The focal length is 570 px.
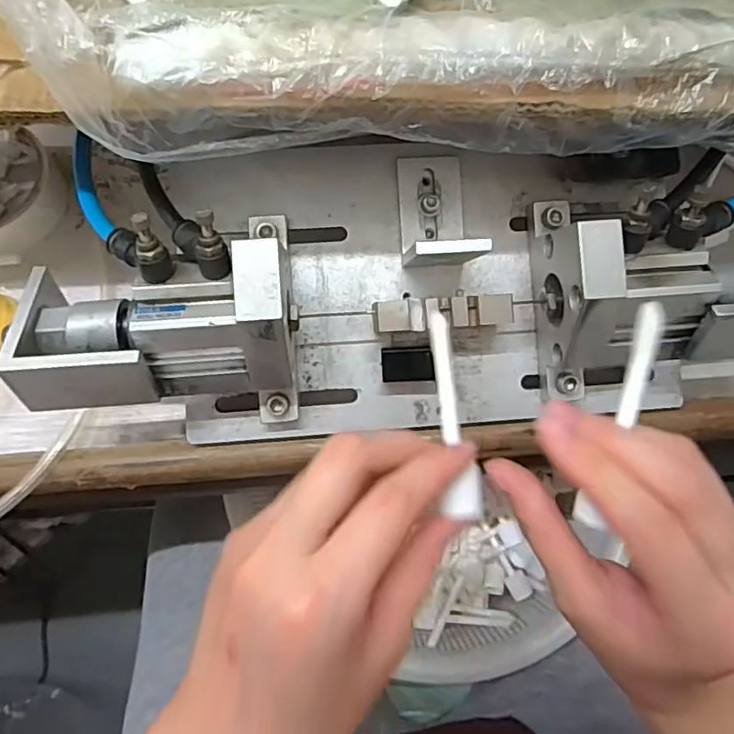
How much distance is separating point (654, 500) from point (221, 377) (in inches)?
7.52

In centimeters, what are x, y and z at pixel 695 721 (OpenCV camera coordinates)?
(12.7, 13.5, 24.1)

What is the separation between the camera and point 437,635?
0.50 meters

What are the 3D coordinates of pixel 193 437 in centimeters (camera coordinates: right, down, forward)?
(-9.5, 3.6, 32.3)

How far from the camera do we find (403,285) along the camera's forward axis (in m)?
0.32

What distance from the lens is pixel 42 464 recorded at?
1.037 feet

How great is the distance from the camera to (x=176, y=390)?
283 mm

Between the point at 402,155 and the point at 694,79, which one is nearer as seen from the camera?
the point at 694,79

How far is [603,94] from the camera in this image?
0.22 metres

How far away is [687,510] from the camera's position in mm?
193

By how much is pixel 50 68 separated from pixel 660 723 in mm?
344

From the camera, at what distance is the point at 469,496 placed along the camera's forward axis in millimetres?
232

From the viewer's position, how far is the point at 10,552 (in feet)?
3.13

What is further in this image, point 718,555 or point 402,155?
point 402,155

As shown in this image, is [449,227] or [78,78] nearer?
[78,78]

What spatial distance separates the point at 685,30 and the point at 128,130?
23.5 centimetres

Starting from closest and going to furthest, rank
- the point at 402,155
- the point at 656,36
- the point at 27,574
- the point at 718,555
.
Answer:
the point at 718,555 < the point at 656,36 < the point at 402,155 < the point at 27,574

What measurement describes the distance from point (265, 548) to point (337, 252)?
0.18m

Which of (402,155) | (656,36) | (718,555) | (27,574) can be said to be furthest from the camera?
(27,574)

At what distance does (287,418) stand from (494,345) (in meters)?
0.12

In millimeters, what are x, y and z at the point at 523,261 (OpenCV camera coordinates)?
(89, -62, 321)

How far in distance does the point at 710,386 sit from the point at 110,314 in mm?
341

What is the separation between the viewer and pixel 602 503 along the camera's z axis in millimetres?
195
